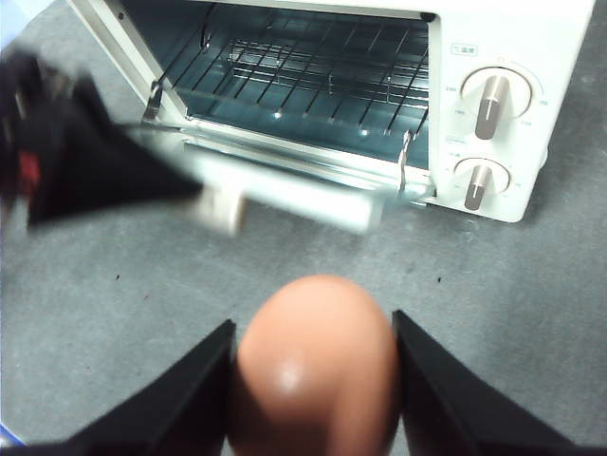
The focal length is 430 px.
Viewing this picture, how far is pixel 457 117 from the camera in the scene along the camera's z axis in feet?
0.85

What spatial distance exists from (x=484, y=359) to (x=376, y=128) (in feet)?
0.77

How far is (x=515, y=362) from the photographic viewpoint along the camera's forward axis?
12.01 inches

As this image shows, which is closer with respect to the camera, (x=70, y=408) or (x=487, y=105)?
(x=487, y=105)

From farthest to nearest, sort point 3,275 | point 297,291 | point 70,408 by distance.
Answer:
point 3,275
point 70,408
point 297,291

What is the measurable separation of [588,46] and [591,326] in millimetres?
298

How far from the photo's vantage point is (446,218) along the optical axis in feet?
1.23

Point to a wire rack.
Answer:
(304, 70)

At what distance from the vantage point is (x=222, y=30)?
1.551 ft

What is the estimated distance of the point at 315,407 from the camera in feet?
0.29

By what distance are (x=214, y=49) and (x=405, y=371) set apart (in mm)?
454

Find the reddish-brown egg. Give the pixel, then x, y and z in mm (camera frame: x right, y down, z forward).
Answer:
(318, 365), at (2, 30, 93)

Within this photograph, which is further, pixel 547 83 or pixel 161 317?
pixel 161 317

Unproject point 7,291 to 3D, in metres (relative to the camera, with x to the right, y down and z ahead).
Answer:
(-0.312, 0.066, 0.440)

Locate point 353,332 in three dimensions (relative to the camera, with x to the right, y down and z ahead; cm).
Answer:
(1.0, 2.4, 9.8)

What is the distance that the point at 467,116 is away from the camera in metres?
0.26

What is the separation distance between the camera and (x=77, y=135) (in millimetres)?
227

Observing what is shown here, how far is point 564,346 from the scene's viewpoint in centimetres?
30.3

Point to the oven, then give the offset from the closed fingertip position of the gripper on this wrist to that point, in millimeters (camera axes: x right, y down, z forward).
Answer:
(532, 57), offset (106, -111, 84)

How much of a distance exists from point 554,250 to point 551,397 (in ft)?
0.37
